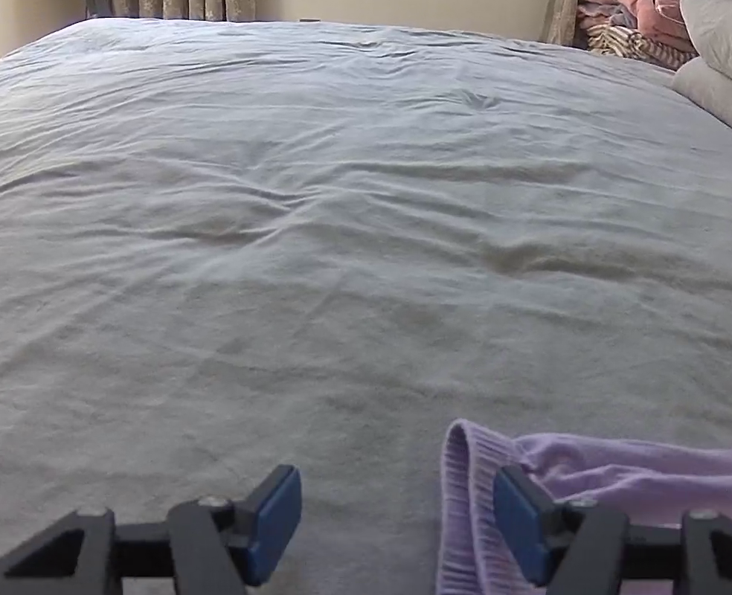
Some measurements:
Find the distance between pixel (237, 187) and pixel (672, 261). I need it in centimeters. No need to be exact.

30 cm.

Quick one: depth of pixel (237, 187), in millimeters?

380 mm.

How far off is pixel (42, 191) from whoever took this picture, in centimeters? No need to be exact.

37 cm.

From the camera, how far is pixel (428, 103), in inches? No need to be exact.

24 in.

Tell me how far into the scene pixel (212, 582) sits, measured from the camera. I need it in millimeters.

70 mm.

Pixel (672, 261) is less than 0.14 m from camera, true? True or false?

False.

